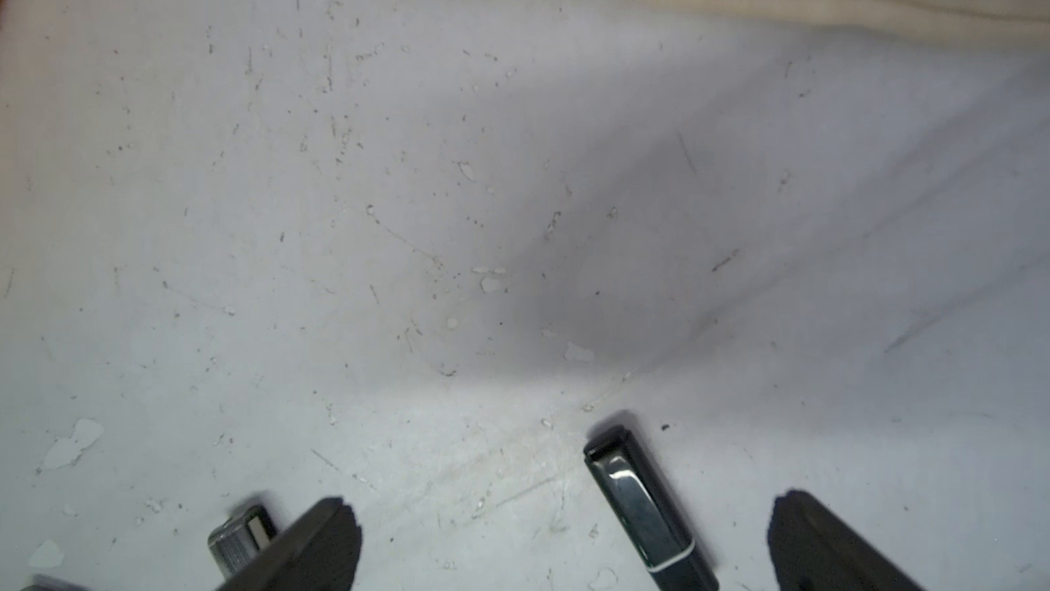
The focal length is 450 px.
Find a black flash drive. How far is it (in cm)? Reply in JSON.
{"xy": [617, 462], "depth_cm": 13.9}
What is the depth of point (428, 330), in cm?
15.3
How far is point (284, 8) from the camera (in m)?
0.151
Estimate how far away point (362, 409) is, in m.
0.158
